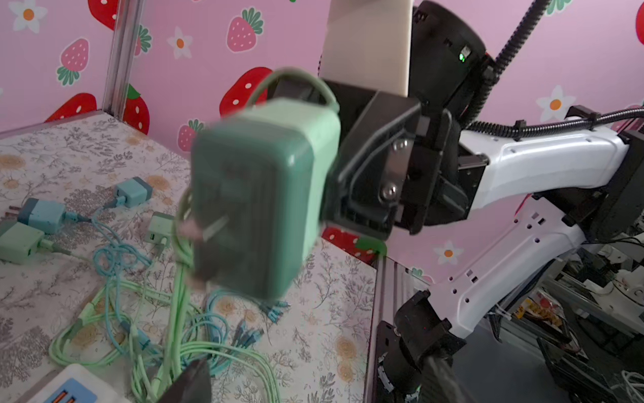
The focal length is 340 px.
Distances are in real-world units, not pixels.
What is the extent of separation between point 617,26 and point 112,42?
38.57 inches

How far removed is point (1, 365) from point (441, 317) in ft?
1.641

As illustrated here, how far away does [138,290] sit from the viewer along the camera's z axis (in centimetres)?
46.1

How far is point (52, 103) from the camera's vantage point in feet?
2.217

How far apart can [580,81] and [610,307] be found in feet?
2.865

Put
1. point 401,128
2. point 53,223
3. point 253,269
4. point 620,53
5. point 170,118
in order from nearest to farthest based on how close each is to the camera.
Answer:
point 253,269, point 401,128, point 53,223, point 620,53, point 170,118

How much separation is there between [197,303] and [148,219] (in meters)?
0.177

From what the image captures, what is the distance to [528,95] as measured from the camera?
63.1cm

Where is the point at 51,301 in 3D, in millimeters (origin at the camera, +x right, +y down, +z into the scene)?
(-326, 111, 413)

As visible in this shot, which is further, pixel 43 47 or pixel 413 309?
pixel 43 47

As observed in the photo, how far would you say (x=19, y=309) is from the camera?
39.1 cm

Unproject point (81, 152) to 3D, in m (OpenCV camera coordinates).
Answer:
(-0.453, -0.087, 0.632)

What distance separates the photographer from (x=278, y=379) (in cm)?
47.3

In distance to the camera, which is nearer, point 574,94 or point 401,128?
point 401,128

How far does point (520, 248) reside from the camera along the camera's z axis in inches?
17.18

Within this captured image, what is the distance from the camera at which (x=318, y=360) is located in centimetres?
52.5

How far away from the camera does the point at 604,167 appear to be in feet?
1.195

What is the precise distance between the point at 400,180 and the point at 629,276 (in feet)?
4.503

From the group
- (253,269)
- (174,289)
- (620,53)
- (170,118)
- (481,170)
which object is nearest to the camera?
(253,269)

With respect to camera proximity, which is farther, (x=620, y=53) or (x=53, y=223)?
(x=620, y=53)

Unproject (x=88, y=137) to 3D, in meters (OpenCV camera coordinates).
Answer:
(-0.470, -0.121, 0.674)

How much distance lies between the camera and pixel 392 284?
2.491ft

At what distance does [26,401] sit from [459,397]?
43.1 centimetres
